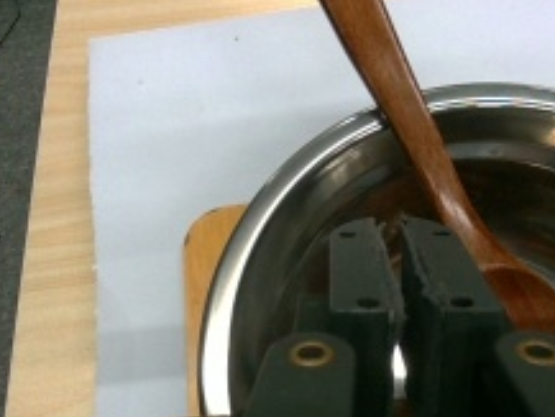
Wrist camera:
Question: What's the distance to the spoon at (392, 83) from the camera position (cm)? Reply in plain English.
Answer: The spoon at (392, 83) has a depth from the camera of 13.7 cm.

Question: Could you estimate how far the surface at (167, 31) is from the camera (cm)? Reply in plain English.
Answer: The z-distance from the camera to the surface at (167, 31) is 24.0 cm.

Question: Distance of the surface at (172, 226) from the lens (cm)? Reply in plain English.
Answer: The surface at (172, 226) appears at a camera distance of 19.7 cm.

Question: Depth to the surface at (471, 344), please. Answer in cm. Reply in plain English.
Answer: In this image, the depth of the surface at (471, 344) is roughly 7.4 cm.

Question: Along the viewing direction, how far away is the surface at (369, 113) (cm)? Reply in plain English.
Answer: In this image, the depth of the surface at (369, 113) is roughly 14.3 cm.

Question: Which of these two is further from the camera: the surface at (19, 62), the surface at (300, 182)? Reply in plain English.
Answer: When the surface at (19, 62) and the surface at (300, 182) are compared by camera distance, the farther is the surface at (19, 62).

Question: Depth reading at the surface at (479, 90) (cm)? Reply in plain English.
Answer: In this image, the depth of the surface at (479, 90) is roughly 14.2 cm.

